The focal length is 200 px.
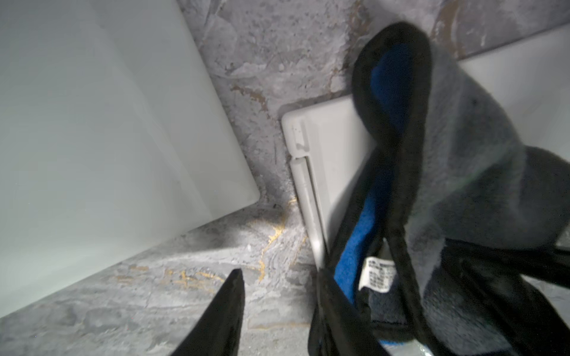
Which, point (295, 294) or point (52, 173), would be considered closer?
point (52, 173)

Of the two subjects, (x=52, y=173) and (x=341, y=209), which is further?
(x=341, y=209)

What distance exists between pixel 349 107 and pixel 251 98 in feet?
0.159

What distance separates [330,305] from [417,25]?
0.123 metres

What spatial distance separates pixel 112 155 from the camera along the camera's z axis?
81 millimetres

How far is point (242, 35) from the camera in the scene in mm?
80

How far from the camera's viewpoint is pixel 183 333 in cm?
12.3

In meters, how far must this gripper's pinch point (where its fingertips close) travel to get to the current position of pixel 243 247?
0.030

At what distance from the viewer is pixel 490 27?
4.07 inches

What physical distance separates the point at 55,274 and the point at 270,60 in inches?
5.26

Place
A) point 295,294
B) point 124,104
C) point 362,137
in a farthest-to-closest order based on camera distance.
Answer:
point 295,294 > point 362,137 > point 124,104

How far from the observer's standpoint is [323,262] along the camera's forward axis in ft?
0.428

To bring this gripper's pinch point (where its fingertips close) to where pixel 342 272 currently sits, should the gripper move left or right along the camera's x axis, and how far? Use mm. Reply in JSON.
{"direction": "right", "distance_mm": 33}

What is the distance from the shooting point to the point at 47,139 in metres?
0.074

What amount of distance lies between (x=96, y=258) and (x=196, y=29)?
0.348 ft

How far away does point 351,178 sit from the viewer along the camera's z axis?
11.5 cm

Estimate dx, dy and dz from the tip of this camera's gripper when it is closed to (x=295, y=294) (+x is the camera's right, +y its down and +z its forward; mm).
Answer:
(9, 28, 41)

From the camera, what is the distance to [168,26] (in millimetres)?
73

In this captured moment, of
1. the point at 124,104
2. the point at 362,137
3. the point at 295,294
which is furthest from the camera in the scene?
the point at 295,294

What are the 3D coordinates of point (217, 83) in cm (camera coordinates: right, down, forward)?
(-2.7, -3.4, 8.3)

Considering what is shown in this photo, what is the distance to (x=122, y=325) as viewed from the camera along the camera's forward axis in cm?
11.1

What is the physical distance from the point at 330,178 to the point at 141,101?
0.306 feet

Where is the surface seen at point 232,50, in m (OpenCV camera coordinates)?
(-0.020, -0.045, 0.080)

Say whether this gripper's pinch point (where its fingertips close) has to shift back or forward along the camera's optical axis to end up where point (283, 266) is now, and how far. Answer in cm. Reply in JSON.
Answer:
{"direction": "forward", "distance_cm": 3.0}

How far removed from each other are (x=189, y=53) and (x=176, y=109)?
21 millimetres

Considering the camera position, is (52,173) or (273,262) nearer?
(52,173)

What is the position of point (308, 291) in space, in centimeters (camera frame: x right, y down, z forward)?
(1.8, 7.8, 13.9)
